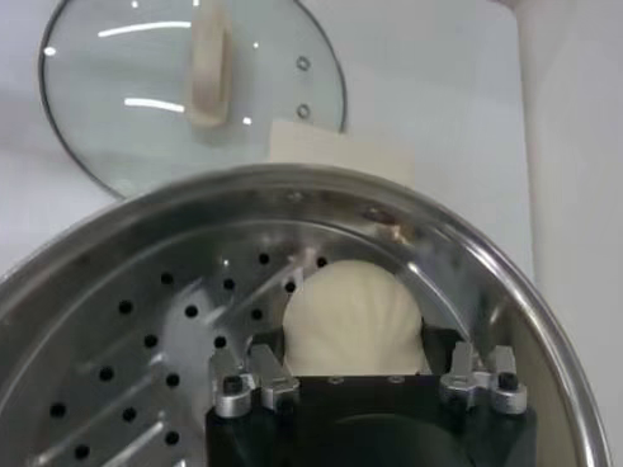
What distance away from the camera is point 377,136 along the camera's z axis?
17.99 inches

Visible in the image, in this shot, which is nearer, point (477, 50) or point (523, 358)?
point (523, 358)

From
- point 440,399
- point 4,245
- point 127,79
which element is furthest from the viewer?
point 127,79

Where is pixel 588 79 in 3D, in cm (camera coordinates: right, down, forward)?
(30.3, -16.9, 43.9)

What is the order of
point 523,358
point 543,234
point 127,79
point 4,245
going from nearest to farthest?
point 523,358 → point 4,245 → point 127,79 → point 543,234

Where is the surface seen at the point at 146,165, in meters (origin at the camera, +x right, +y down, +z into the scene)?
(-0.152, -0.063, 0.397)

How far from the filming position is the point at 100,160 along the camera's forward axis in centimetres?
39.1

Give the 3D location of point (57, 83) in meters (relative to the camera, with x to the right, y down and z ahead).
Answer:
(-0.234, -0.139, 0.401)

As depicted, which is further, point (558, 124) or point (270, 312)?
point (558, 124)

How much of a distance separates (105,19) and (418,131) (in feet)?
1.115

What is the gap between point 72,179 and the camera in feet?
1.253

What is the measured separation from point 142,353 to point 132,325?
0.016 meters

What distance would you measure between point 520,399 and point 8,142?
434mm

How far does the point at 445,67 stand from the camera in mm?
502

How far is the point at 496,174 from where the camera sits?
0.482m

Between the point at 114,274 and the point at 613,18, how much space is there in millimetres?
524

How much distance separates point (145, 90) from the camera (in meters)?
0.415

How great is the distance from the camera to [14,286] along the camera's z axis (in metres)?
0.157

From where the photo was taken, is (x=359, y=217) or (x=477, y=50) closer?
(x=359, y=217)

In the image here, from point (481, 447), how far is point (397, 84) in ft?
1.401

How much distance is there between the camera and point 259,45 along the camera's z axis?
454 millimetres

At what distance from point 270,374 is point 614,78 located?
46.2cm

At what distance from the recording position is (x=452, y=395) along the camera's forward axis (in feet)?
0.481
